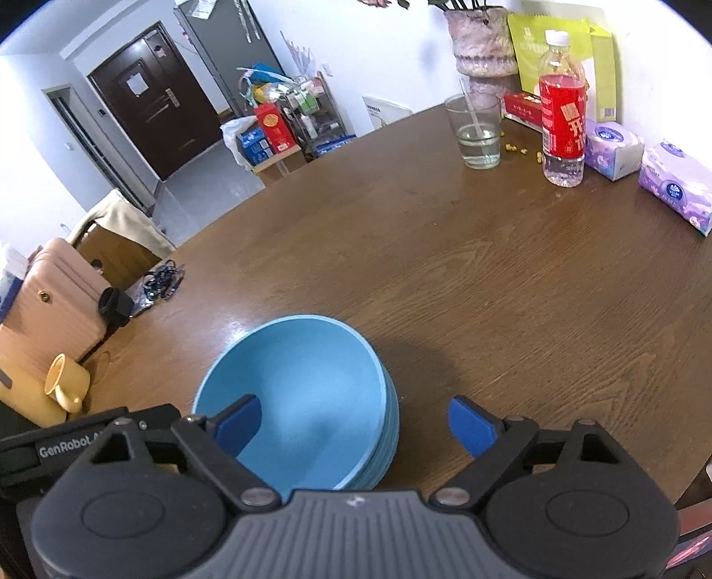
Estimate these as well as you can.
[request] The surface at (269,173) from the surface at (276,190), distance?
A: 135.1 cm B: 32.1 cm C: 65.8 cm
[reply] A
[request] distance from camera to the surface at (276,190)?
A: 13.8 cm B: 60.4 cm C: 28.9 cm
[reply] B
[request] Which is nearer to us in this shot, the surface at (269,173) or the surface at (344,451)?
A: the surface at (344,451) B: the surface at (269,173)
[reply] A
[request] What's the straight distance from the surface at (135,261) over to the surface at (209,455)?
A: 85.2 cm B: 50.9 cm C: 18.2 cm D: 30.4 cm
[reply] A
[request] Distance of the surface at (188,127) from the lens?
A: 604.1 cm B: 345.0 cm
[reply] B
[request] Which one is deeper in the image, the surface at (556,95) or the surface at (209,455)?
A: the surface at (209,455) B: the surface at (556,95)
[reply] B
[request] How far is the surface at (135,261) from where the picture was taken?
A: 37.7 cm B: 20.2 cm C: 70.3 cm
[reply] C
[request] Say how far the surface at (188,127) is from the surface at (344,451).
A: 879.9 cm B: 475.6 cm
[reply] B
